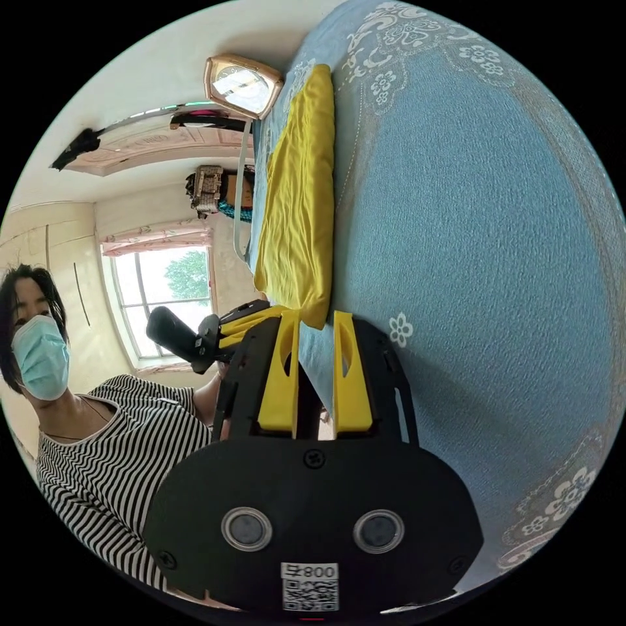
Now find how far the point at (308, 174) is from the point at (180, 200). Use meters.

3.23

which one is more distant the point at (445, 443) or the point at (308, 174)

point at (308, 174)

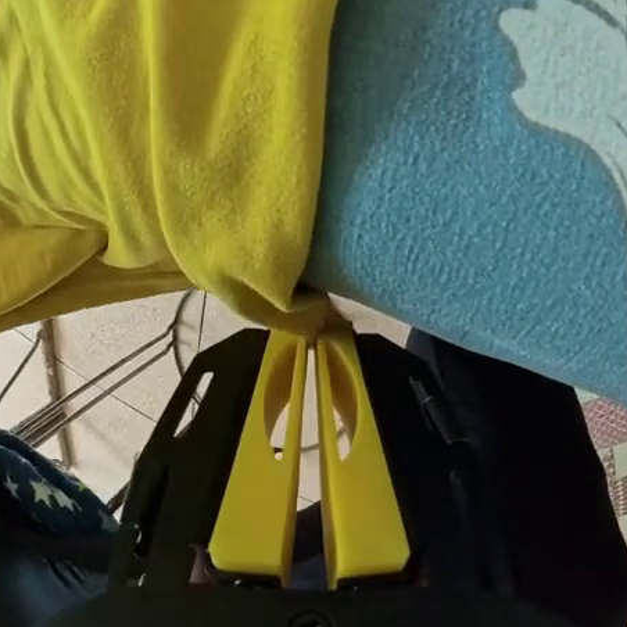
Now find how far the point at (386, 121) is from the point at (42, 568). Use meters.

0.36

which one is more distant the point at (498, 128) or the point at (70, 350)

point at (70, 350)

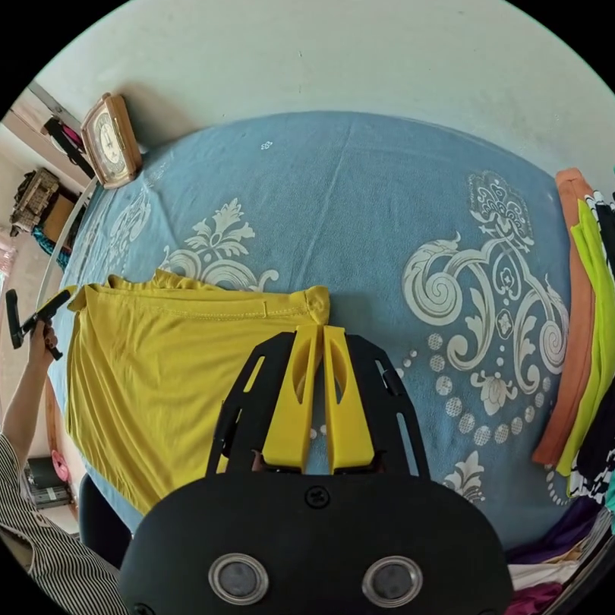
Now find how far the point at (481, 227) is from the point at (141, 225). Use meters.

0.65

which one is more distant the point at (440, 304) or the point at (374, 253)

point at (374, 253)

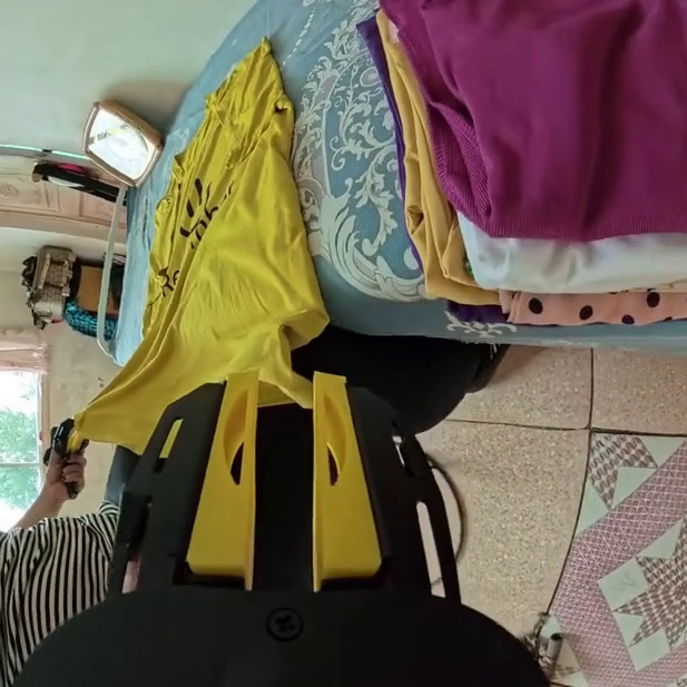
Now find how far the point at (422, 324) is from the point at (272, 144). Use meters.

0.33

which one is more distant the point at (488, 480) or the point at (107, 151)

point at (107, 151)

